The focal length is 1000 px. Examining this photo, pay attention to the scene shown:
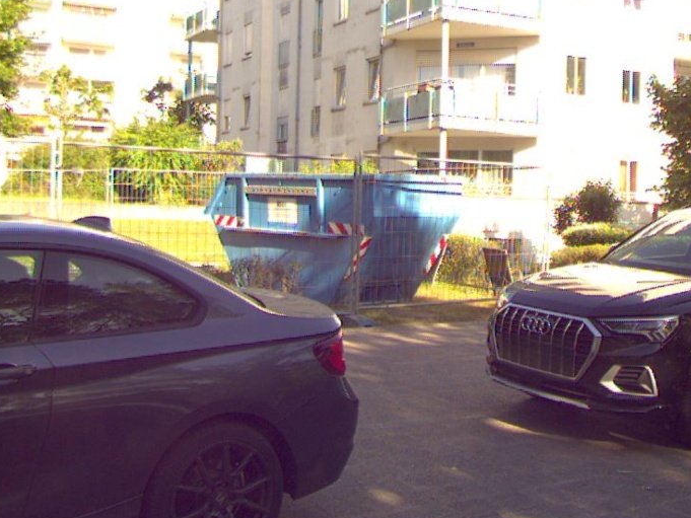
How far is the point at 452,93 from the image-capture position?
2628cm

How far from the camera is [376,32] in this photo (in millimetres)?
29788

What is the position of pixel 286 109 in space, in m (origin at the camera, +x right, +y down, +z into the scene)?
(-2.20, -5.41, 37.36)

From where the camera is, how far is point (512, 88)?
91.6 ft

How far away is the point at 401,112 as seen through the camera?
27.7 meters

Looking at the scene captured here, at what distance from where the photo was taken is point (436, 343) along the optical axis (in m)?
10.1

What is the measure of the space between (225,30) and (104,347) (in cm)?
3956

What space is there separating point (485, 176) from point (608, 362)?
67.2ft

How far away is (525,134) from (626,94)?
5.77 metres

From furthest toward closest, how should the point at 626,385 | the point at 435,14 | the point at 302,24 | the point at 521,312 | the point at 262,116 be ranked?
the point at 262,116 → the point at 302,24 → the point at 435,14 → the point at 521,312 → the point at 626,385

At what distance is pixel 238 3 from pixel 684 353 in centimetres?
3625

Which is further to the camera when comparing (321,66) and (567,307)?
(321,66)

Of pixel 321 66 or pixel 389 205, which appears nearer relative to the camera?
pixel 389 205

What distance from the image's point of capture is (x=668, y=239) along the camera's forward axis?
294 inches

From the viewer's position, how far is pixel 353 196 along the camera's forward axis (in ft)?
40.1

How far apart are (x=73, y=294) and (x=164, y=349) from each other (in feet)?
4.31

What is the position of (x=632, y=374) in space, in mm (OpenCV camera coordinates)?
(1833, 701, 6404)

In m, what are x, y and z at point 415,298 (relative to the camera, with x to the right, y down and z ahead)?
(0.97, 0.52, 13.86)

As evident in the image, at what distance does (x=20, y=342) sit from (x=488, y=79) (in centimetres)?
2597

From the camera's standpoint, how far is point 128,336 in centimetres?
408

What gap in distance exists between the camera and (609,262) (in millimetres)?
7378

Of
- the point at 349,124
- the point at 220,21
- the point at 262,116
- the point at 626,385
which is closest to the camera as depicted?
the point at 626,385

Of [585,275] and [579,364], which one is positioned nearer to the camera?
[579,364]
